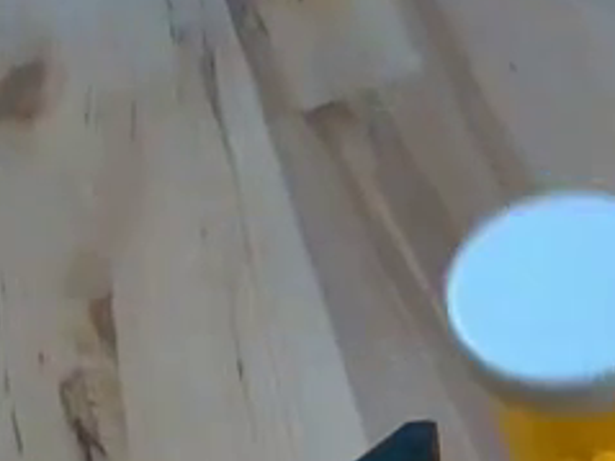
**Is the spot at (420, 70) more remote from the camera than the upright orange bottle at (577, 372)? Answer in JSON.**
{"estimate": true}

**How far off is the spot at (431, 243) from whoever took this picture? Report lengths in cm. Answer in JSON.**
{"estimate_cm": 18}

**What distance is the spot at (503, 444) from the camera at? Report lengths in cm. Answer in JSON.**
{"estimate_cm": 14}

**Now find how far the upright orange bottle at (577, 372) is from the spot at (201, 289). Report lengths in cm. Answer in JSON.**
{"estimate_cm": 13}

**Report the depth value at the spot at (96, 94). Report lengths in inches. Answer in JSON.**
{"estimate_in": 10}

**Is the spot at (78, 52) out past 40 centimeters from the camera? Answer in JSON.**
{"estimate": false}

